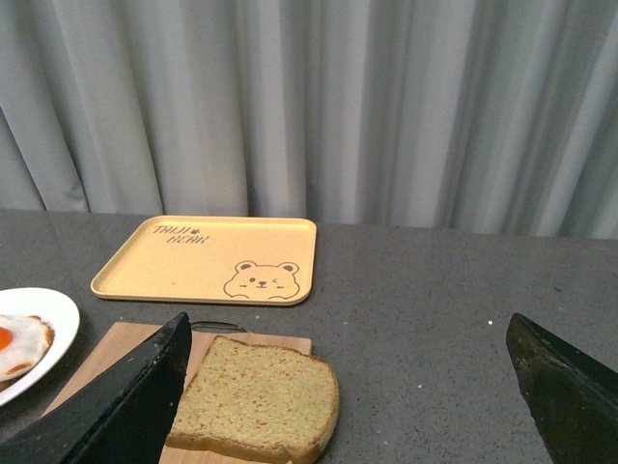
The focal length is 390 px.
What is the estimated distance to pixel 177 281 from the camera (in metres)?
0.563

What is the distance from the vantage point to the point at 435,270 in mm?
591

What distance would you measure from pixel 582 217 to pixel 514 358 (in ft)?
2.411

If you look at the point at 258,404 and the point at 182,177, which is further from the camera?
the point at 182,177

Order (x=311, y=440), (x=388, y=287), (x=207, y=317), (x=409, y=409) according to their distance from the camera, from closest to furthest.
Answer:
(x=311, y=440) → (x=409, y=409) → (x=207, y=317) → (x=388, y=287)

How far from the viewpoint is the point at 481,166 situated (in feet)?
2.204

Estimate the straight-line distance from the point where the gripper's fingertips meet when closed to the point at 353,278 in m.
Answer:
0.475

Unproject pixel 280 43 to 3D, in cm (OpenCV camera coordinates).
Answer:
(-4.3, -28.7, 56.9)

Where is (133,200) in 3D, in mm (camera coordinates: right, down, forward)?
(-334, -69, 728)

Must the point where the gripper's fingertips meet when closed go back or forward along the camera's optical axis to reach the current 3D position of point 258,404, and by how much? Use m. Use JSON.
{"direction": "forward", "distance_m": 0.247}

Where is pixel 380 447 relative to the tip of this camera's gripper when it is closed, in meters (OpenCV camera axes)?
(0.057, 0.168, 0.246)

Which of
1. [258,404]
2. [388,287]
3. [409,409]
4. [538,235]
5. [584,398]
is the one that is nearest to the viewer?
[584,398]

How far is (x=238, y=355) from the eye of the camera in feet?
1.308

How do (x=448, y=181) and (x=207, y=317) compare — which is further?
(x=448, y=181)

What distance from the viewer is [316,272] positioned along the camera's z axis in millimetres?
586

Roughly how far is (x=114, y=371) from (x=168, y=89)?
2.072ft

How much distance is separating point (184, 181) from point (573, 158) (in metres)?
0.659

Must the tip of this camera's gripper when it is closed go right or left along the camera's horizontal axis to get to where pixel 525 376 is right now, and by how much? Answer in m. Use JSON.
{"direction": "right", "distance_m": 0.044}

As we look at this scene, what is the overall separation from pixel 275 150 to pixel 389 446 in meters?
0.482

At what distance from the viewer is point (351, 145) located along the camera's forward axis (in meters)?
0.657

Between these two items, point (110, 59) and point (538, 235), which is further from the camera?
point (538, 235)

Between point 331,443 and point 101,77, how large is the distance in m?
0.605

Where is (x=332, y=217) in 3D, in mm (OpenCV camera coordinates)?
(45, -38, 746)

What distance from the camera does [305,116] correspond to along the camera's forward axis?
657 millimetres

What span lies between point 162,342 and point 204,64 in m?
0.591

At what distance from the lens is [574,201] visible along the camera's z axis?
26.26 inches

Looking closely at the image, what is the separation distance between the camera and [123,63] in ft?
1.960
